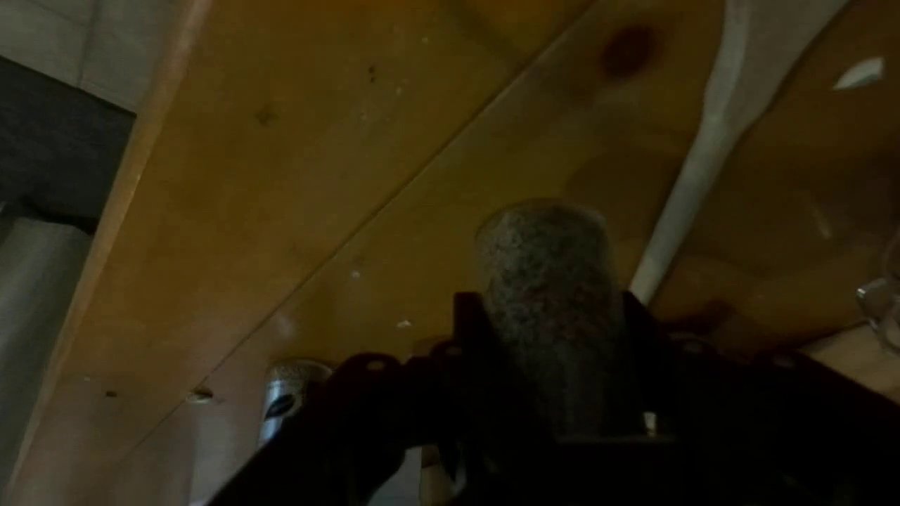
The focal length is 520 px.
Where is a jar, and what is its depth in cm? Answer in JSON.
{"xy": [544, 274], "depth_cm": 14.0}
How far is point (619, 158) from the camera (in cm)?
18.9
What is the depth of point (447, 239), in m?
0.229
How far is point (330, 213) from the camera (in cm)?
20.9
